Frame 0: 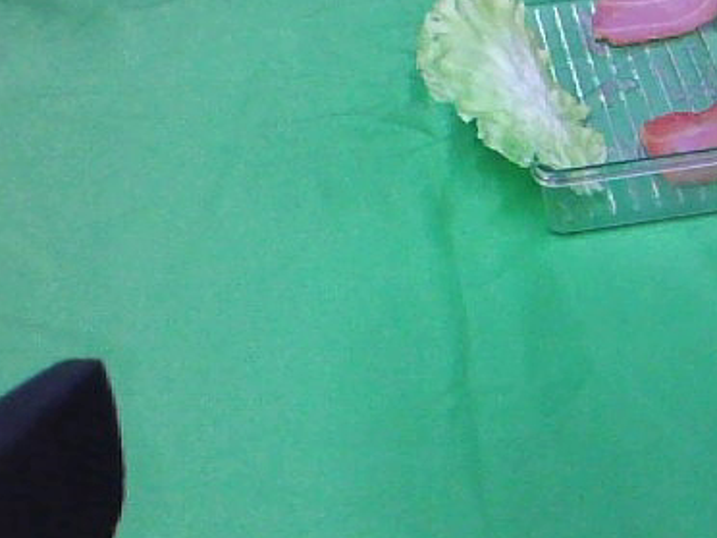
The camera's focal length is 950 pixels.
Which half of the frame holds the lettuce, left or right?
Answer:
right
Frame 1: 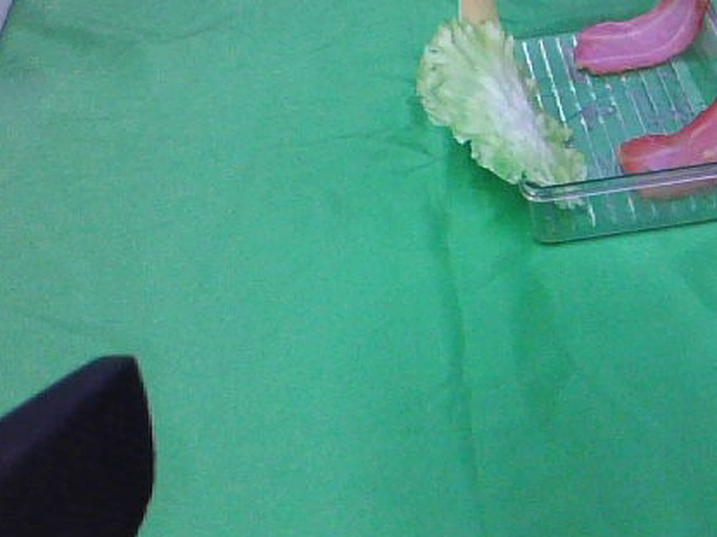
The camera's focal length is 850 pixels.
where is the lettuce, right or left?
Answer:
right
